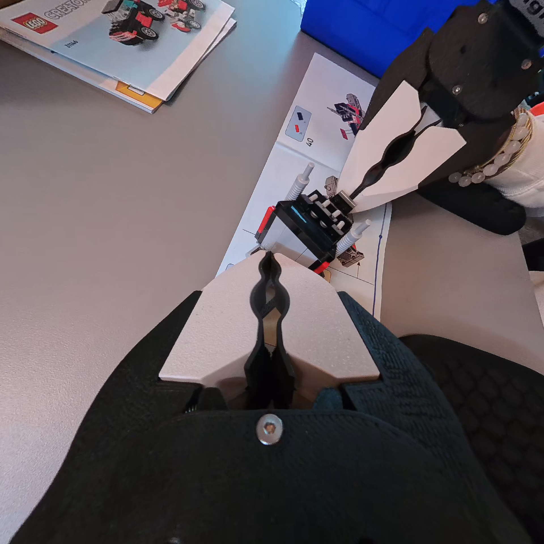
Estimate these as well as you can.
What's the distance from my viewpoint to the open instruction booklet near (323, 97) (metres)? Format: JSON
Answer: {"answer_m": 0.266}
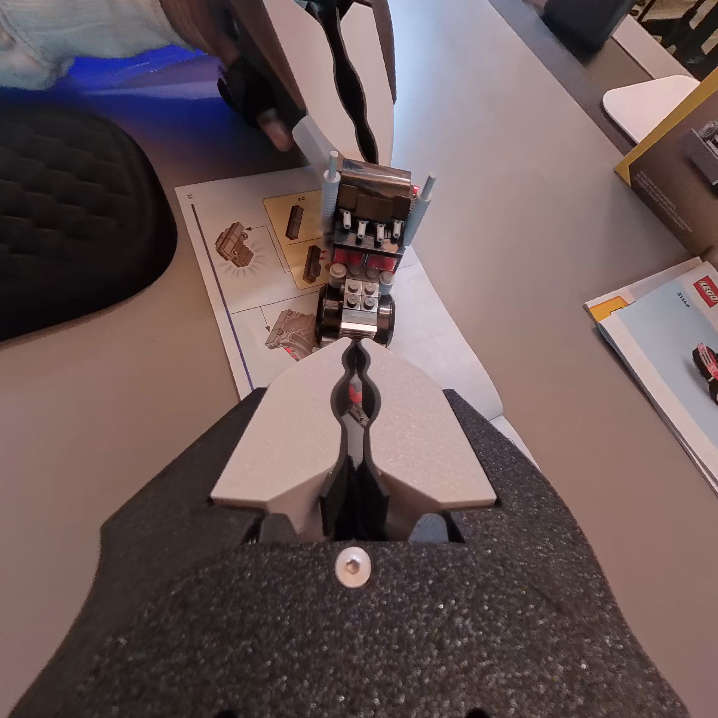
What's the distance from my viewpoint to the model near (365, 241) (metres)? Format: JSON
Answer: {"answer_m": 0.138}
